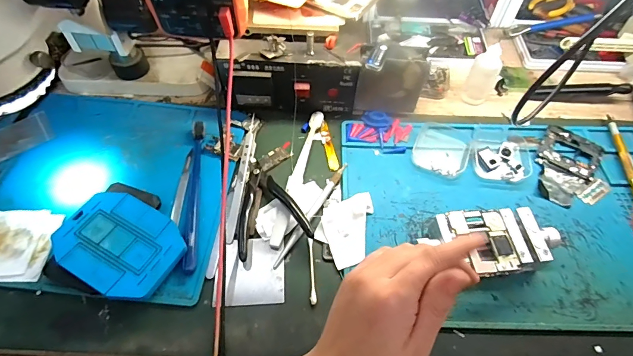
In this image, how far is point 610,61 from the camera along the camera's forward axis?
0.522 metres

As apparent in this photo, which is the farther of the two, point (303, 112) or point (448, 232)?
point (303, 112)

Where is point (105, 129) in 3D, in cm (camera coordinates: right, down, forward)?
(-25.9, -5.9, 44.8)

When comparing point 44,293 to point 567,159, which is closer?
point 44,293

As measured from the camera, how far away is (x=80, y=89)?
1.585 ft

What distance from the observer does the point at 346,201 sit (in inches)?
15.39

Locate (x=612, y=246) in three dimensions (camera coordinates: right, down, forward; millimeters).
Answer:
(302, 69, 373)

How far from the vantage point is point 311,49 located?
40.7 cm

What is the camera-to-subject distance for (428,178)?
16.62 inches

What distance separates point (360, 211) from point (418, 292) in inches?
6.23

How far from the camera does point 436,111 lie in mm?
486

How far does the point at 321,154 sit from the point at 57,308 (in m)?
0.304

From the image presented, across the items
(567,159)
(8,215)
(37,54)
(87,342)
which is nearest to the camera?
(37,54)

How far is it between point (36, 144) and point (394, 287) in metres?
0.440

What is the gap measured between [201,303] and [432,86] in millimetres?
394

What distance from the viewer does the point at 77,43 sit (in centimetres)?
41.1

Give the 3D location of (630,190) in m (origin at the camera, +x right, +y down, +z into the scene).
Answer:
(0.348, 0.014, 0.405)

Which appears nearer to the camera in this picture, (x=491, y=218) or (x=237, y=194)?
(x=491, y=218)

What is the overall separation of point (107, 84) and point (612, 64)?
2.290 ft

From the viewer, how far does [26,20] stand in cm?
25.7

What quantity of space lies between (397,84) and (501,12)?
263 mm

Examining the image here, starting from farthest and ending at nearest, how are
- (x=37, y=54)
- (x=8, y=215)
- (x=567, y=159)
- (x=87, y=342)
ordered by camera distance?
(x=567, y=159), (x=8, y=215), (x=87, y=342), (x=37, y=54)

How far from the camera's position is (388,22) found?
577 mm
